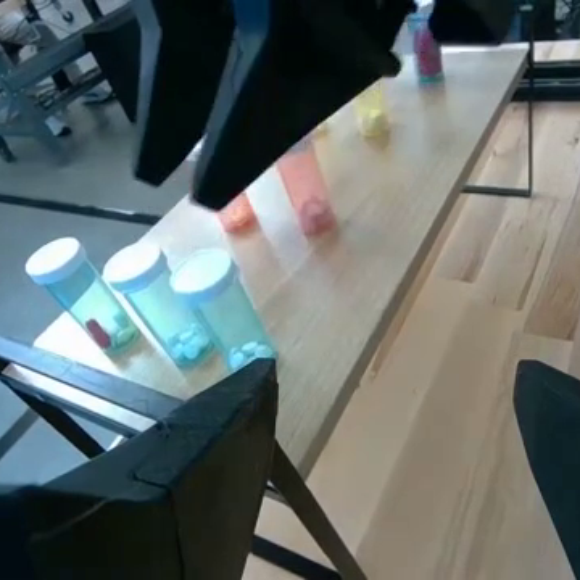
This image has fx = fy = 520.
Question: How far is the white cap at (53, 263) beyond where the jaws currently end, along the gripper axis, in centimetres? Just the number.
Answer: 13.6

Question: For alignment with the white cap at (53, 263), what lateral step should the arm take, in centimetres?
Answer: 15.3 left

